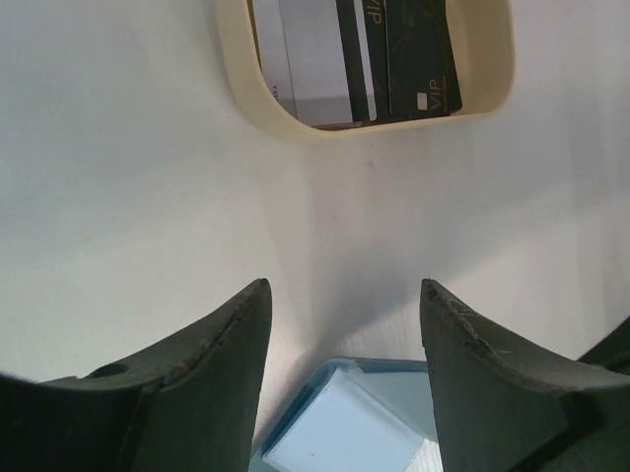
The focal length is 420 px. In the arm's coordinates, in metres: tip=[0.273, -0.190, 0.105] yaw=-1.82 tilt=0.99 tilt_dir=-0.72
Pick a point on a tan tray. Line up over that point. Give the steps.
Tan tray: pixel (481, 33)
Going straight down, the gripper lands at: (243, 264)
Offset right in the picture ≈ 0.157 m
Offset up in the picture ≈ 0.149 m
Picture right, in the arm's axes = (cos(yaw), sin(yaw)) = (cos(-1.82), sin(-1.82)) = (-0.247, -0.969)
Picture up, in the arm's axes = (-sin(yaw), cos(yaw)) = (0.969, -0.247)
Move = offset right · picture right + offset up · picture up = 0.157 · (-0.247, -0.969) + 0.149 · (0.969, -0.247) = (0.106, -0.189) m
Target = tip + move = (0.273, -0.190) + (0.106, -0.189) = (0.379, -0.379) m
Distance to move = √(0.106² + (-0.189)²) = 0.217 m
Already lined up (within 0.02 m)? 0.217 ≥ 0.02, so no
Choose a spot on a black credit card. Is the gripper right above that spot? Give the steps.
Black credit card: pixel (424, 87)
Going straight down, the gripper lands at: (243, 264)
Offset right in the picture ≈ 0.119 m
Offset up in the picture ≈ 0.112 m
Picture right, in the arm's axes = (cos(yaw), sin(yaw)) = (cos(-1.82), sin(-1.82)) = (-0.247, -0.969)
Picture up, in the arm's axes = (-sin(yaw), cos(yaw)) = (0.969, -0.247)
Move = offset right · picture right + offset up · picture up = 0.119 · (-0.247, -0.969) + 0.112 · (0.969, -0.247) = (0.079, -0.143) m
Target = tip + move = (0.273, -0.190) + (0.079, -0.143) = (0.352, -0.333) m
Distance to move = √(0.079² + (-0.143)²) = 0.163 m
Lined up (within 0.02 m)? 0.163 ≥ 0.02, so no
